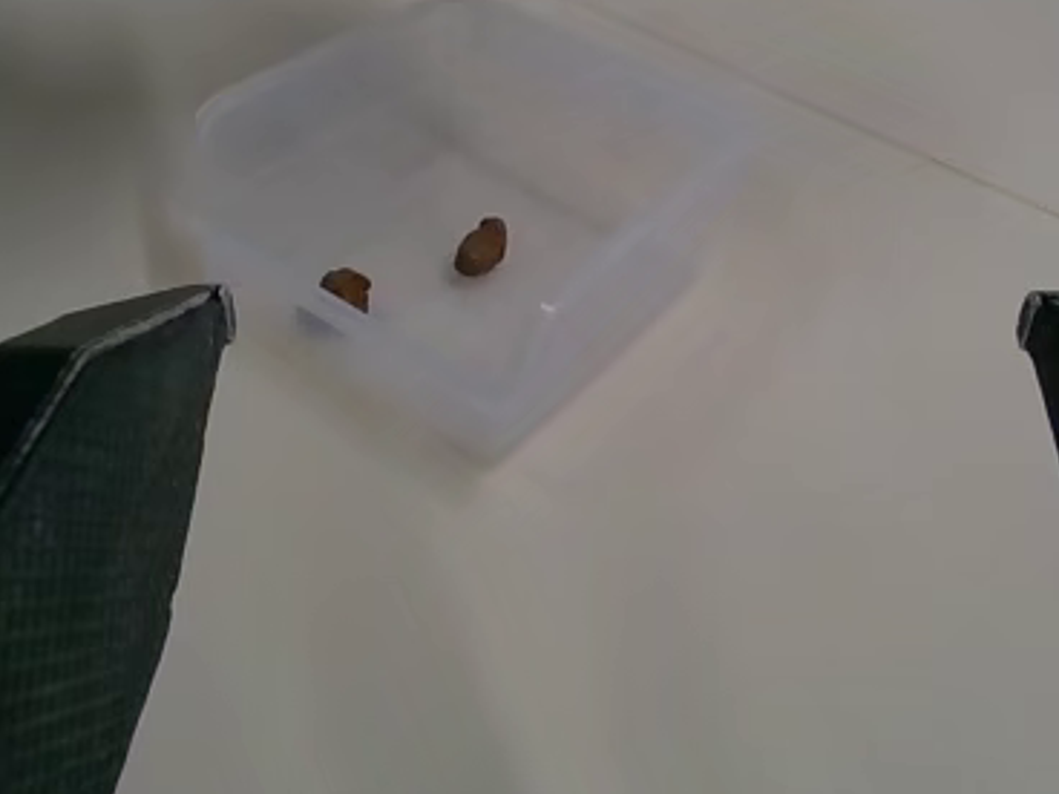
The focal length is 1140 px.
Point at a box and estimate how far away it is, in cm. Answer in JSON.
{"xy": [364, 153], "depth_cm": 34.6}
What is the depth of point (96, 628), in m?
0.072
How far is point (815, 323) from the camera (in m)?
0.306
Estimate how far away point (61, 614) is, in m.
0.068
